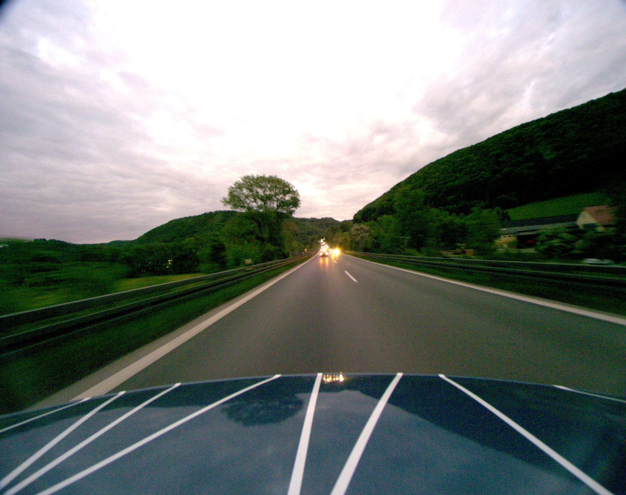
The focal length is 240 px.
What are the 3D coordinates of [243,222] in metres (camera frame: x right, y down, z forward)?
(-12.19, -4.42, 41.97)

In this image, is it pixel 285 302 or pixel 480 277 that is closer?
pixel 285 302

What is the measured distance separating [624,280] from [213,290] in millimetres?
10708

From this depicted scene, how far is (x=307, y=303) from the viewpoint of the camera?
24.5 ft

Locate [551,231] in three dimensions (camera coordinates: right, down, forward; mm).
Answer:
(48876, -3207, 47064)

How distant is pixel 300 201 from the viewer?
161 feet

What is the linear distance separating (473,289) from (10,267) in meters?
20.1

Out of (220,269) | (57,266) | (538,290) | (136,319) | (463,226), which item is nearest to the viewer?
(136,319)

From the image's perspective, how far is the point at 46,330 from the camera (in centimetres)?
396

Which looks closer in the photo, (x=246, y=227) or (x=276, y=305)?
(x=276, y=305)

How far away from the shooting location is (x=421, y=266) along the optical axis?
15355mm

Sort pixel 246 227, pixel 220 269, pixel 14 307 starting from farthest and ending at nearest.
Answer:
pixel 246 227 > pixel 220 269 > pixel 14 307

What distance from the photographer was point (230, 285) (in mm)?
9623

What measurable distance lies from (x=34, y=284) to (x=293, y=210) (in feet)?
133

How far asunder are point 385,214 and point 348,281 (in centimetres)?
6548

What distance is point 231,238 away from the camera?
4640cm

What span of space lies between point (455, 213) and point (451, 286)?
56.0 meters

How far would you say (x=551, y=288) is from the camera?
627 cm

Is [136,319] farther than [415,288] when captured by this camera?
No

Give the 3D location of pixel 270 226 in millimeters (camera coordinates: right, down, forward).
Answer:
(-8585, -4168, 47934)

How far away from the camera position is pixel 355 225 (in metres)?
66.0

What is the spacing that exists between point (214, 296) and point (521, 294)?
992 cm

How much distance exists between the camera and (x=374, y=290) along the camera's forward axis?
31.2ft
